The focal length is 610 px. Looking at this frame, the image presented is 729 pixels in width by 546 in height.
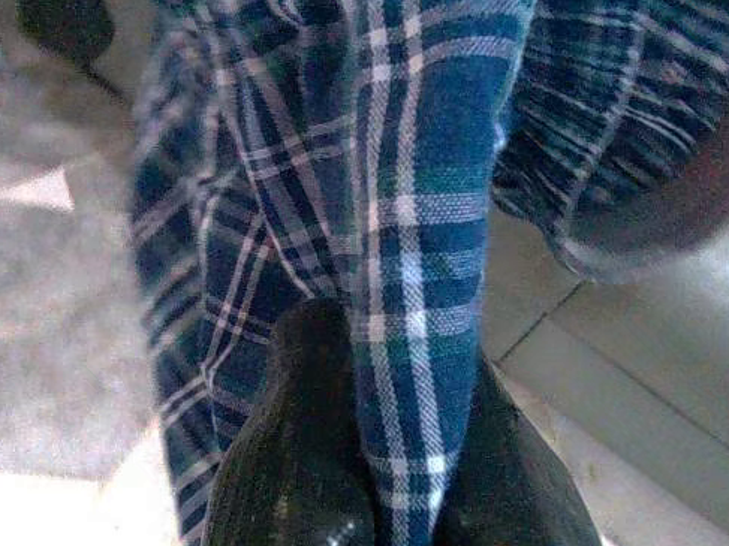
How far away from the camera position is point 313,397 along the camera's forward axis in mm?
64

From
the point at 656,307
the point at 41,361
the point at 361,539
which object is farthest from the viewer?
the point at 41,361

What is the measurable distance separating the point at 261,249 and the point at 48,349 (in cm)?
81.4

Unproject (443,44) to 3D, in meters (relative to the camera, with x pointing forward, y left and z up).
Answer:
(0.063, -0.008, 0.023)

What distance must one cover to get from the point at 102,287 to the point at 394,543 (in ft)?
2.992

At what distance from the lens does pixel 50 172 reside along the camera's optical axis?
990 mm

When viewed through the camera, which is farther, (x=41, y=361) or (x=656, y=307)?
(x=41, y=361)

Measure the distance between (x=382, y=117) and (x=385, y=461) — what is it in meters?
0.035

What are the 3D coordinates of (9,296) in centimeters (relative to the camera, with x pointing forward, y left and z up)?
(83.8, 50.7, -3.4)

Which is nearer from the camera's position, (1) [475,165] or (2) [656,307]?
(1) [475,165]

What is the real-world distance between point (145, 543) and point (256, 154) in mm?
724

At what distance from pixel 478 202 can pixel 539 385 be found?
0.886 metres

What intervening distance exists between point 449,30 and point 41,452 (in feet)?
2.681

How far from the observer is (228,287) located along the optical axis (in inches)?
4.57

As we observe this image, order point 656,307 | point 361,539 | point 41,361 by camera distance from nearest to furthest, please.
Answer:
point 361,539 < point 656,307 < point 41,361

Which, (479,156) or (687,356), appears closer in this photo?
(479,156)

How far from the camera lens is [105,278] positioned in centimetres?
89.1

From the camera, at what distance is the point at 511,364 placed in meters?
0.910

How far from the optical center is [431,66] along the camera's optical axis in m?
0.063

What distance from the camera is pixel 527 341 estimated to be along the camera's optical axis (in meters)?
0.849

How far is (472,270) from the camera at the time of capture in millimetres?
62

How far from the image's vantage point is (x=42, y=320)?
82.8 cm

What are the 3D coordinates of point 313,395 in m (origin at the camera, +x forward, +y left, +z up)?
(0.064, 0.005, -0.013)
